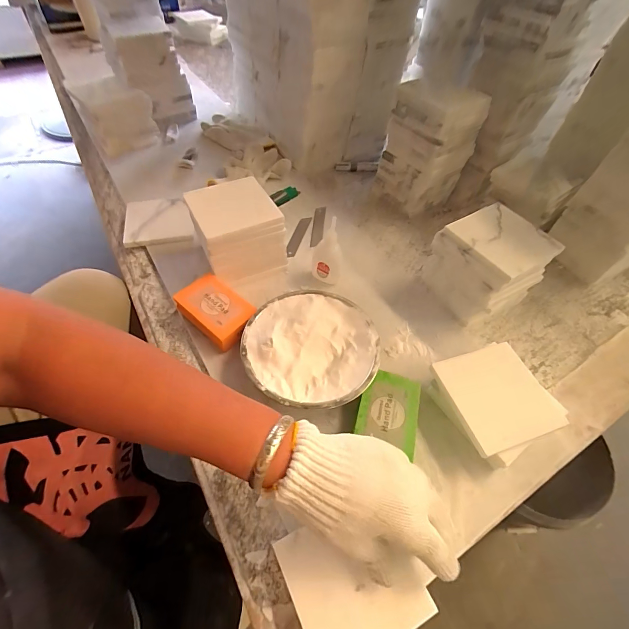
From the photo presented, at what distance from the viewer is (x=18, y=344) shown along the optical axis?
22.3 cm

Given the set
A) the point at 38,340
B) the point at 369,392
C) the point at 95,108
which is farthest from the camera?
the point at 95,108

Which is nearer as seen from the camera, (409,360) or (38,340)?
(38,340)

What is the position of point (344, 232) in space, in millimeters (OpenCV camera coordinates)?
(49, -134, 574)

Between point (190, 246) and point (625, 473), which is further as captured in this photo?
point (625, 473)

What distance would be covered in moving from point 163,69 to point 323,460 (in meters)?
0.808

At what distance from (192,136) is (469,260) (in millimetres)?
649

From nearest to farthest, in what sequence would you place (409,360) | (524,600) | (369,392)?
1. (369,392)
2. (409,360)
3. (524,600)

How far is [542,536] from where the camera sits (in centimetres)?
103.3

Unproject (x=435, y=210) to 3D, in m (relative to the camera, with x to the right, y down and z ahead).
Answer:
(0.220, -0.188, 0.633)

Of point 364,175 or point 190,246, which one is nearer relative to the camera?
point 190,246

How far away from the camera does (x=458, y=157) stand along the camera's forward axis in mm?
562

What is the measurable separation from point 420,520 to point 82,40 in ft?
4.764

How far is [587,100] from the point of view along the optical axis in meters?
0.523

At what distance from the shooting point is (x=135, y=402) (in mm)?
240

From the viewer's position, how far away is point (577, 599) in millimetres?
957

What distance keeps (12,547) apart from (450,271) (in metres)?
0.541

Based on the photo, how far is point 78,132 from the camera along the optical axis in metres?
0.757

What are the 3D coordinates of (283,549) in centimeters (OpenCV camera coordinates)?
(-2.6, 20.2, 29.9)

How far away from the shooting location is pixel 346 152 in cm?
69.5

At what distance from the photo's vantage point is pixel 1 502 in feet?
1.156

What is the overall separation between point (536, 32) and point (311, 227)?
0.388m

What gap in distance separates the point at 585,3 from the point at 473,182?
0.245 m
